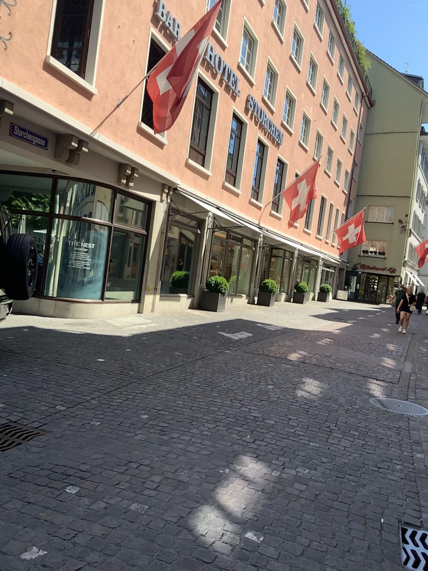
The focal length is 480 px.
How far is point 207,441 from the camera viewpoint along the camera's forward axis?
148 inches

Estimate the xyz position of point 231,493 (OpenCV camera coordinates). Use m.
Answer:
(0.10, 1.30, 2.96)

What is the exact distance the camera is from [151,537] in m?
2.36

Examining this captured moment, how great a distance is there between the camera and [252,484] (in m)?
3.13

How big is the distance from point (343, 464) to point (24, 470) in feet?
7.65

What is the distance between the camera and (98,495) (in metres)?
2.71

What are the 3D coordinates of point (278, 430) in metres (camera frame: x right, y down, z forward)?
(0.57, 1.31, 4.27)

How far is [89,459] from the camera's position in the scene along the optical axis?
3.20 meters

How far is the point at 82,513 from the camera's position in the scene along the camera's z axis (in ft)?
8.20

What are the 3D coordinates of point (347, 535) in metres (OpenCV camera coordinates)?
(0.75, 1.42, 2.70)

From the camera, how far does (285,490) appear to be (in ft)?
10.2

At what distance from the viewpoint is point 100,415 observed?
4.16 metres

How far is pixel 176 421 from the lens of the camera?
417cm

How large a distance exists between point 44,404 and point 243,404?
194 centimetres
